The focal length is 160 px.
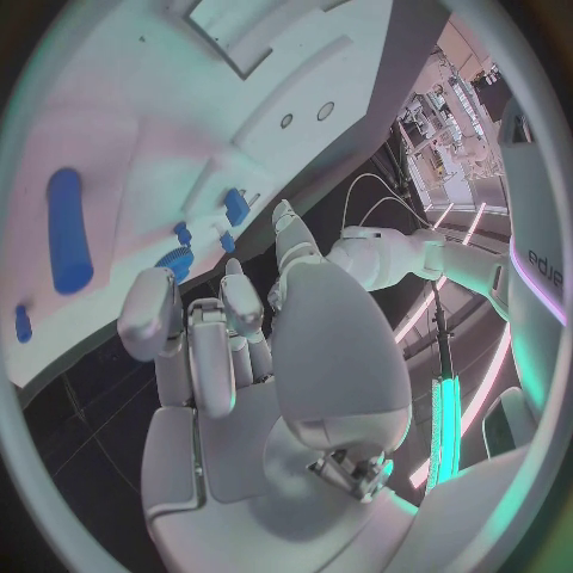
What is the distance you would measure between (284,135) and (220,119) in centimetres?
7.1

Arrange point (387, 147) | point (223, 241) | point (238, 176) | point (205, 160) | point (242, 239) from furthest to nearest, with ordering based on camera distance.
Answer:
1. point (387, 147)
2. point (242, 239)
3. point (223, 241)
4. point (238, 176)
5. point (205, 160)

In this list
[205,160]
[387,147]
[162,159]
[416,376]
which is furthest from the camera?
[416,376]

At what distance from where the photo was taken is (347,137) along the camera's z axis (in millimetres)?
226

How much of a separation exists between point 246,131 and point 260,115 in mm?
15

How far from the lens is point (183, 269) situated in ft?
0.602

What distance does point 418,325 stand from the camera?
7.955 ft

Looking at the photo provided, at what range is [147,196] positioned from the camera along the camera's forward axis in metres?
0.081

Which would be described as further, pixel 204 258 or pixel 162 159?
pixel 204 258

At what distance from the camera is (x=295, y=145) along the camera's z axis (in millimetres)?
155

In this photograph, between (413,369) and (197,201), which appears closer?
(197,201)

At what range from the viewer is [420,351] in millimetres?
2306

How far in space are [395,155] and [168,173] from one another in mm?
788

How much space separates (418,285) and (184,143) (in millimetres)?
1677

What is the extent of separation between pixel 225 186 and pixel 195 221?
0.049 m

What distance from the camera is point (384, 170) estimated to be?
1.690 feet

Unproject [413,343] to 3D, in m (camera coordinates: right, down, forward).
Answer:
(2.581, 0.894, 2.451)

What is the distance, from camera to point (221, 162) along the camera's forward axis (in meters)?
0.112

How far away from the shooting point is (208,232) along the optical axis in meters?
0.203

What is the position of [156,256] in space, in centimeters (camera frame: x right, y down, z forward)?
(-13.8, -2.7, 14.5)

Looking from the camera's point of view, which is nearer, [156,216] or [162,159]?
[162,159]

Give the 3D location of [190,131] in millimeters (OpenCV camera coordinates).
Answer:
(-55, -75, 71)

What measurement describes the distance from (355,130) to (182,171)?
279mm
